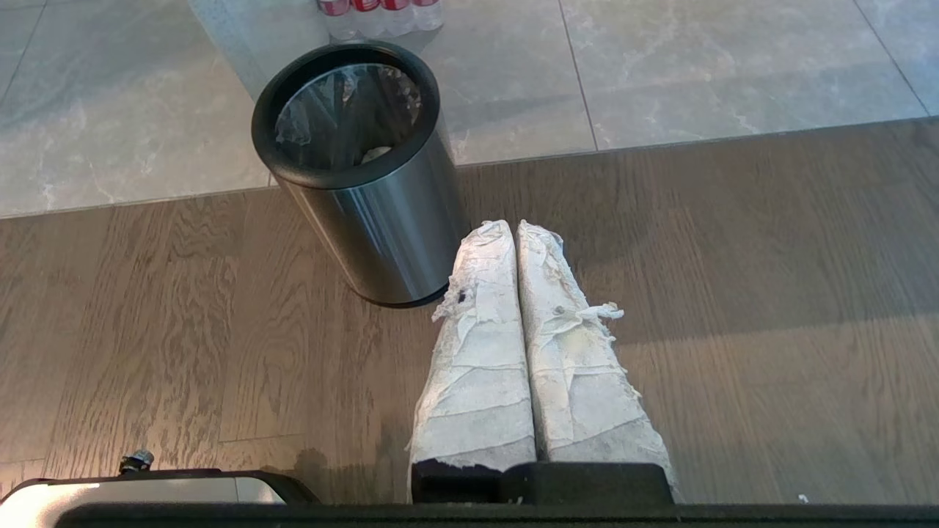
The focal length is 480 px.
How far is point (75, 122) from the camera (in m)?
1.011
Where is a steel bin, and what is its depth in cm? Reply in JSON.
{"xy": [375, 212], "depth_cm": 54.3}
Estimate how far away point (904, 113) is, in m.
0.915
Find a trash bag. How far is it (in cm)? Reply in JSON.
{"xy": [344, 110], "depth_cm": 63.6}
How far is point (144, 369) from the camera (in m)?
0.758
